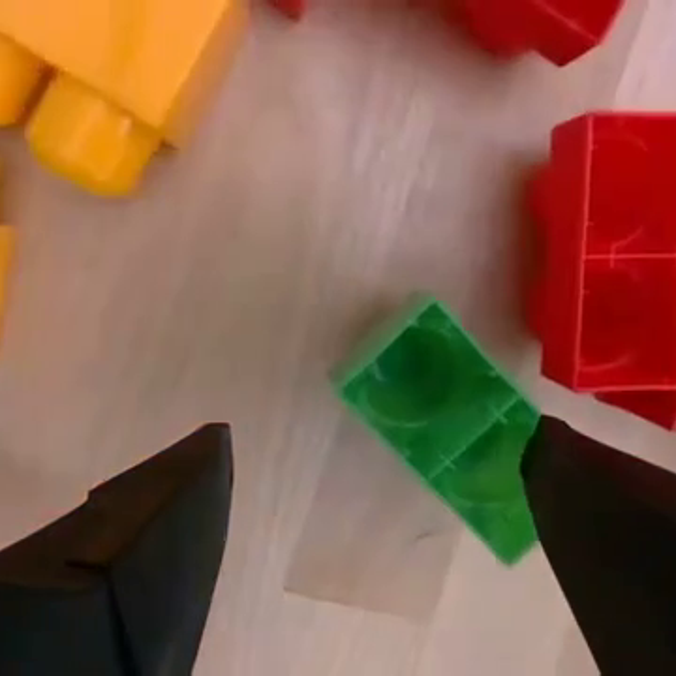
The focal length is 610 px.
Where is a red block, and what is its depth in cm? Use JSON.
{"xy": [635, 254], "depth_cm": 14.5}
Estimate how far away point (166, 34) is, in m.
0.130
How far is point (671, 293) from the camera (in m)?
0.145
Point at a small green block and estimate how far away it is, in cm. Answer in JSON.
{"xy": [438, 423], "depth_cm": 14.8}
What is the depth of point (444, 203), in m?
0.174
